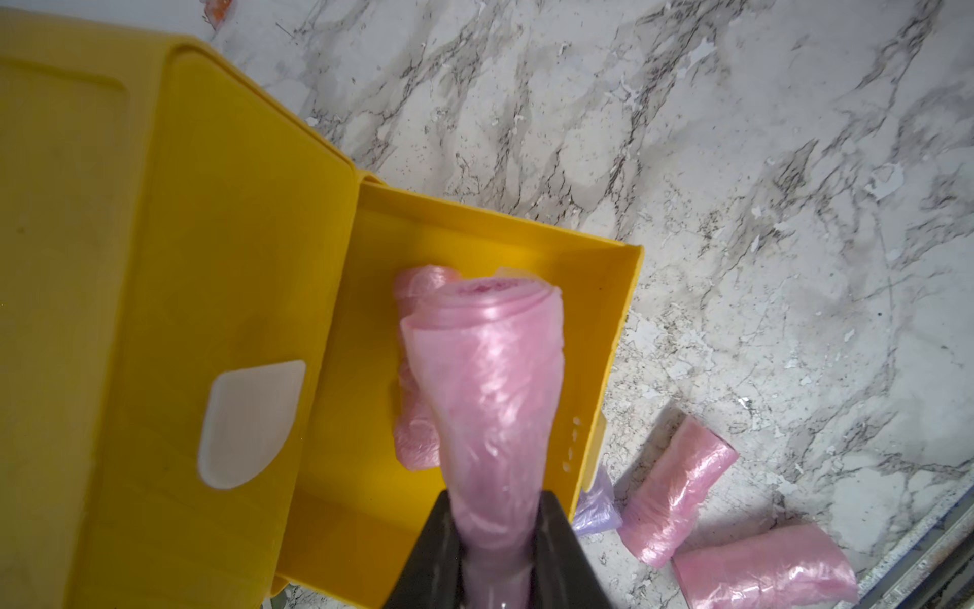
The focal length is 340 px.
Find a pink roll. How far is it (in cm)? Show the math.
Location: (698, 458)
Opposite edges: (633, 554), (715, 435)
Apparent size = √((715 - 633)² + (554 - 435)²) = 145 px
Physical size ≈ 9.7 cm
Distance from the camera = focal length · physical size / apparent size = 340 · 9.7 / 145 = 22.7 cm
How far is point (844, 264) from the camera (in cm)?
24.0
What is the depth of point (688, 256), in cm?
25.9
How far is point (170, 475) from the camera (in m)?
0.10
